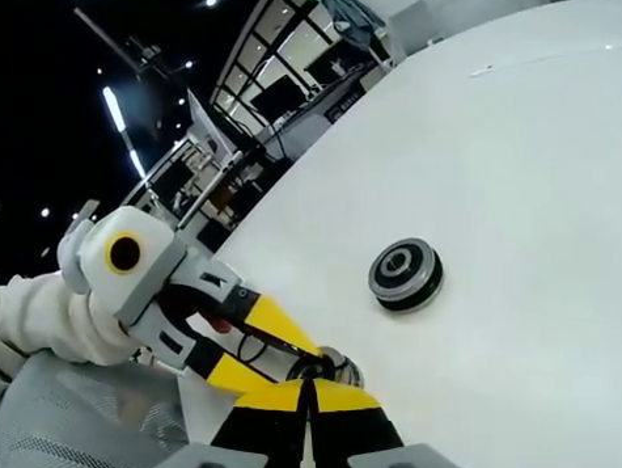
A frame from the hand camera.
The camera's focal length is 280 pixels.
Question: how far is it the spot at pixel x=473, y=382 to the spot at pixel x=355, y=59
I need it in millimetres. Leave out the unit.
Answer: 2736

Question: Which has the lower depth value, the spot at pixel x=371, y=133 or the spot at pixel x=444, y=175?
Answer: spot at pixel x=444, y=175

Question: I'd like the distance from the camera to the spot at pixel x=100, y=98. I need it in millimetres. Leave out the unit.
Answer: 2433

